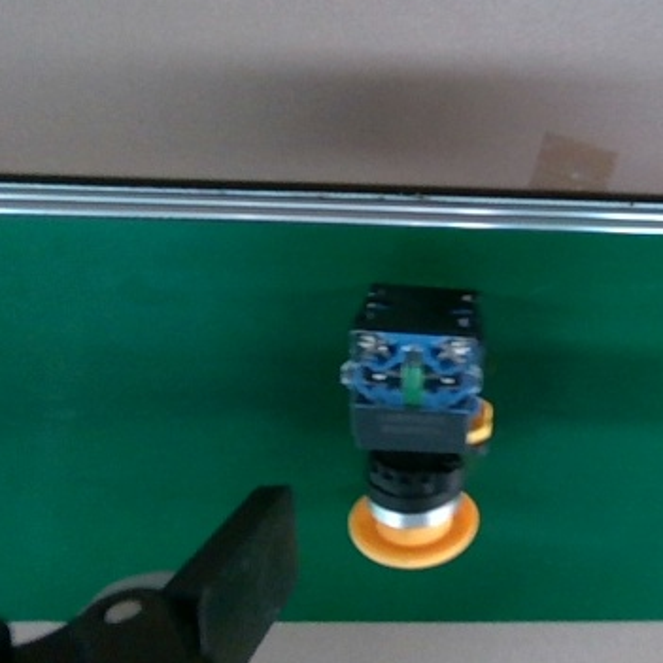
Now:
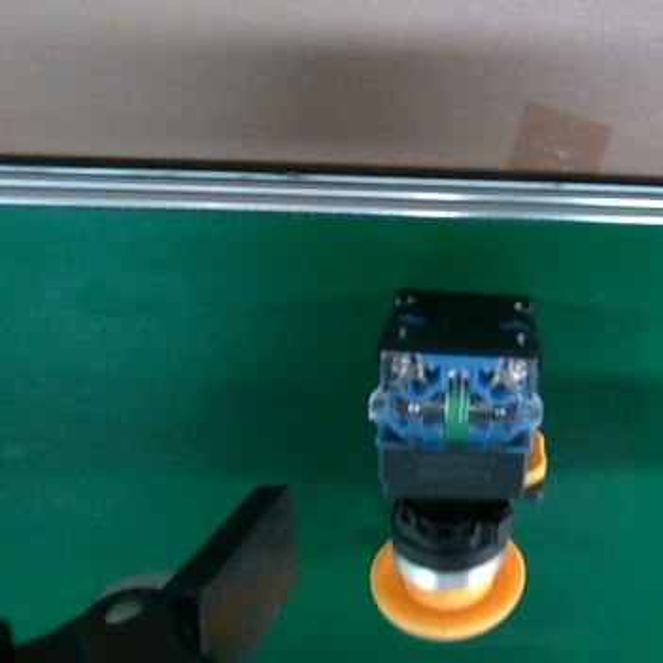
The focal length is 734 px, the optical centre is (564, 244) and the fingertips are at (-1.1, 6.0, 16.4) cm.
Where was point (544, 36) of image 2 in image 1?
[560, 77]
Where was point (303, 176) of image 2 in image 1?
[319, 193]
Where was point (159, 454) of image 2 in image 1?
[180, 413]
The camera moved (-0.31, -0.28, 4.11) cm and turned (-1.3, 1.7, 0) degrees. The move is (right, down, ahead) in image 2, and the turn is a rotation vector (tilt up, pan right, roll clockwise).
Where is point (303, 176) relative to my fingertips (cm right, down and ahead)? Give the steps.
In image 1: (319, 193)
Lens distortion: small
With the camera's turn undone = (319, 193) rotated by (1.3, -1.7, 0) degrees = (294, 176)
Disparity in x = 294 - 303 = -9 px, too small to triangulate
Depth ≈ 17.8 cm
Right of the camera = (x - centre x) * depth / focal length = (303 - 564) * 17.8 / 734 = -6.3 cm
Down from the camera = (y - centre y) * depth / focal length = (176 - 244) * 17.8 / 734 = -1.6 cm
From the fingertips = (right, down, depth) - fingertips = (-6.3, -1.6, 17.8) - (-1.1, 6.0, 16.4) = (-5.2, -7.6, 1.4) cm
Is that point where the fingertips would close? no
